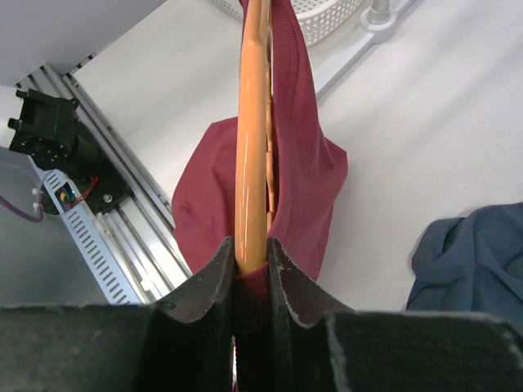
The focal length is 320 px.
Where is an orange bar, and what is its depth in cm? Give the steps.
Pixel: (251, 147)
Edge pixels: (237, 136), (266, 137)
Apparent span = √((266 − 237)² + (137 − 136)²) = 29 px
Real span ≈ 1.2 cm
Distance from the camera = focal length × real span / apparent span = 320 × 1.2 / 29 = 13.2 cm
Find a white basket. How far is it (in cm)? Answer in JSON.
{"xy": [320, 16], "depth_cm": 47.0}
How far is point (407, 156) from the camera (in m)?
0.443
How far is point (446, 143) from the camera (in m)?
0.438
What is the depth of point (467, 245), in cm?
34.1
